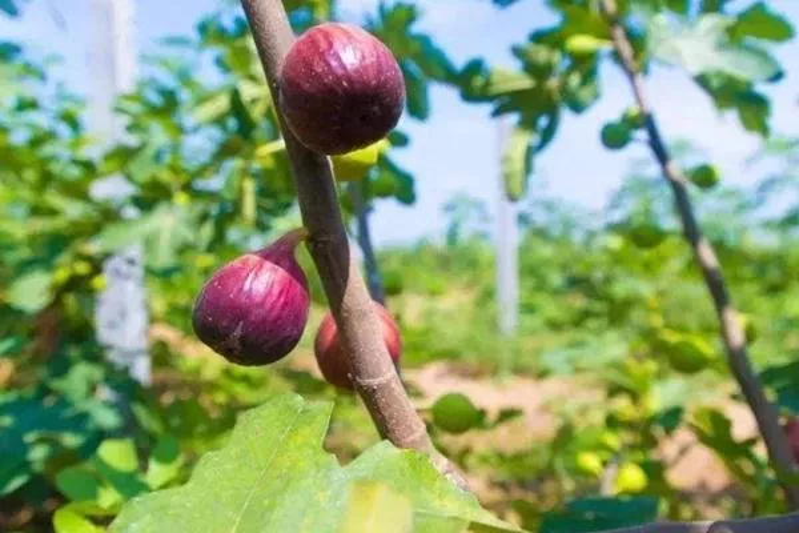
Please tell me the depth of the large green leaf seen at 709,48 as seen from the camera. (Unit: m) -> It's about 1.985 meters away.
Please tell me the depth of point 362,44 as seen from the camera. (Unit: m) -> It's about 1.265 meters away.
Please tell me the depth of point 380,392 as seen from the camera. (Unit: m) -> It's about 1.257 meters away.
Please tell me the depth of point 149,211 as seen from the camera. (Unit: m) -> It's about 2.521 meters away.
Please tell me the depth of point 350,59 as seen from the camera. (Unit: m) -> It's about 1.258 meters away.
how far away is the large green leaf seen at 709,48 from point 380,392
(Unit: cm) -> Just about 88.6 centimeters.
